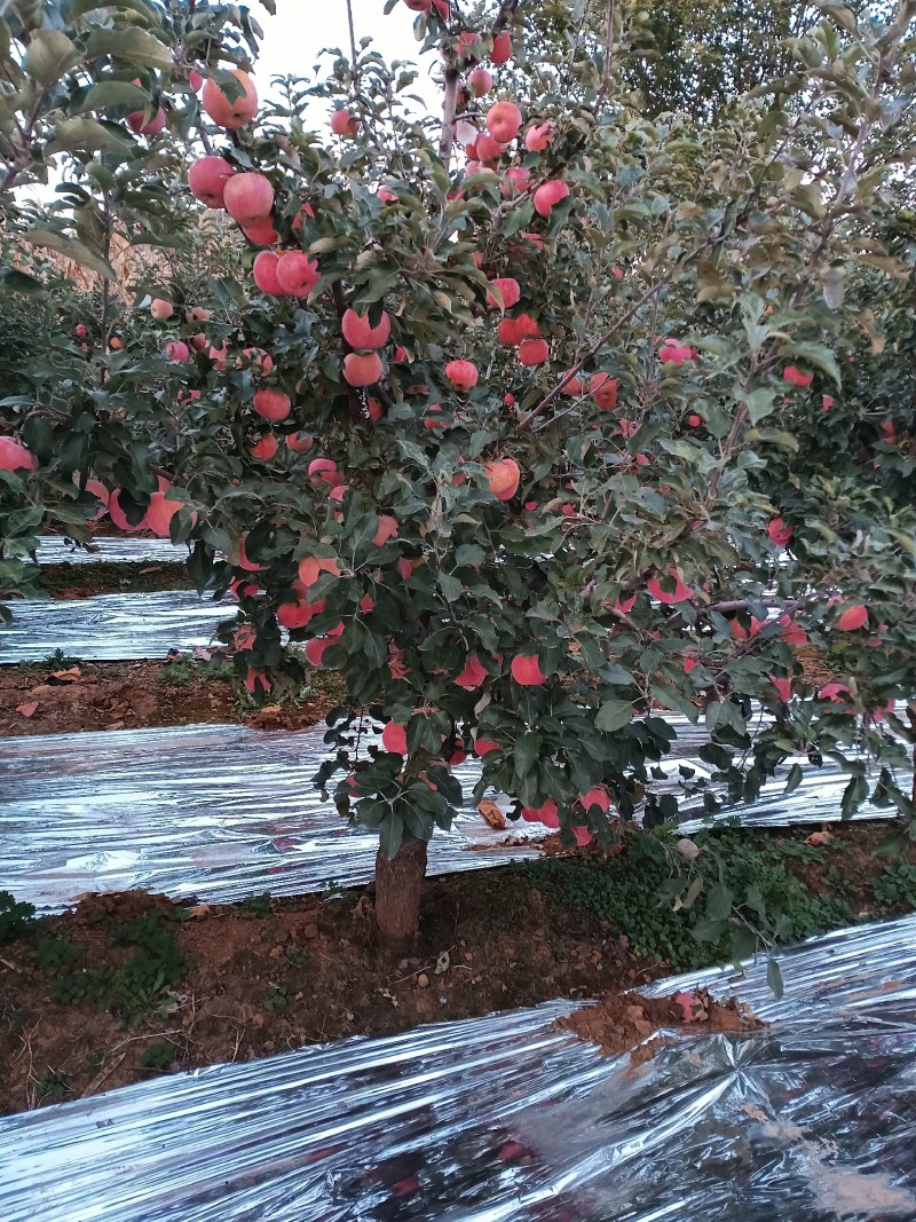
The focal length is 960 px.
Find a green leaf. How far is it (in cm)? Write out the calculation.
Position in the image: (70, 251)
Opposite edges: (29, 230), (116, 277)
Span in pixels = √((116 - 29)² + (277 - 230)²) = 99 px
Actual span ≈ 8.0 cm
Distance = focal length × actual span / span in pixels = 960 × 8.0 / 99 = 77.6 cm
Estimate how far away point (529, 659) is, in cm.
105.6
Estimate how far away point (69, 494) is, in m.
0.997
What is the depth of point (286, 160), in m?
0.943
